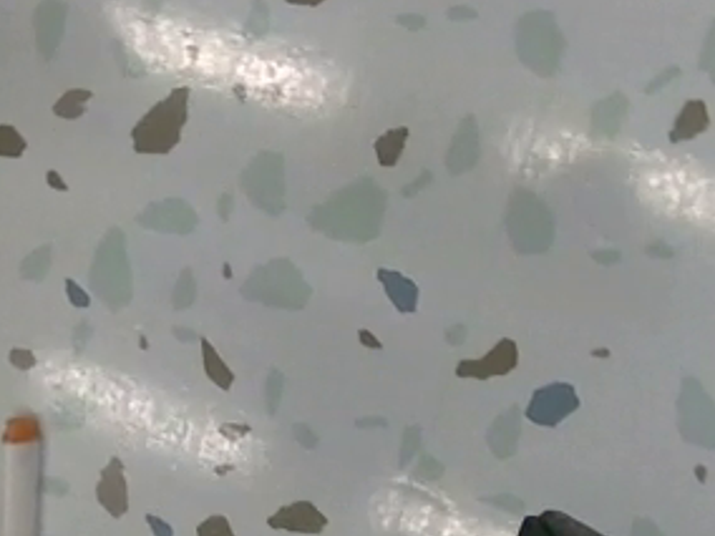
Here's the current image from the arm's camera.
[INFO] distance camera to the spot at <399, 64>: 30 centimeters
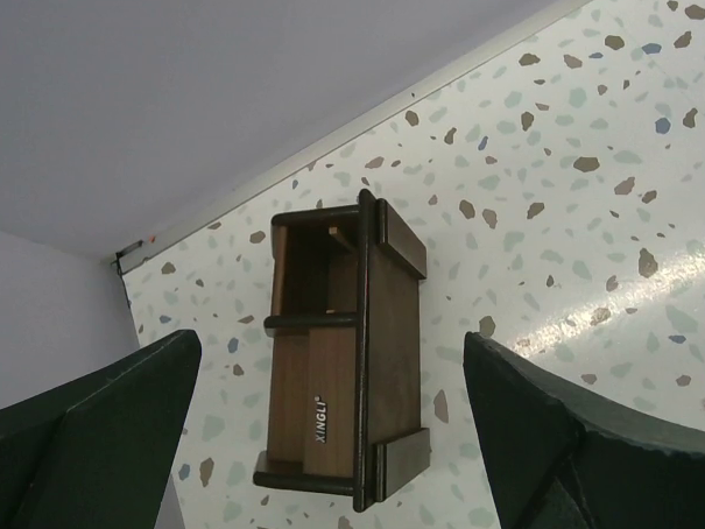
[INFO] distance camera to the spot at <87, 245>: 53 centimeters
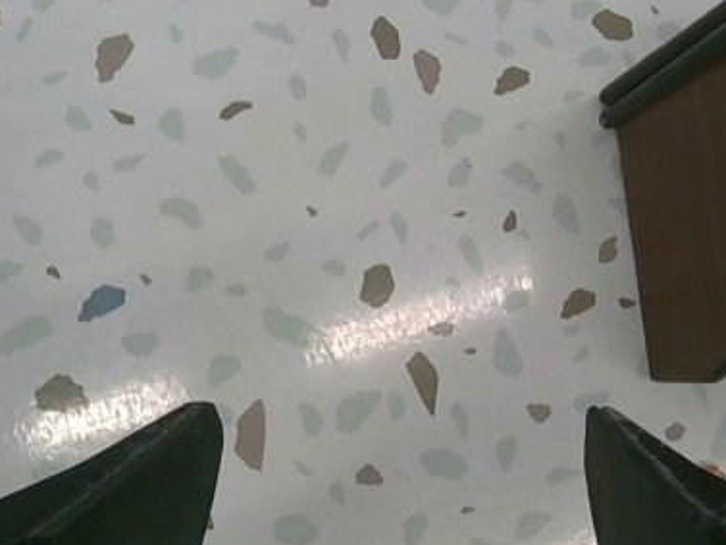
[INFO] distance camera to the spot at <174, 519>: 12 centimeters
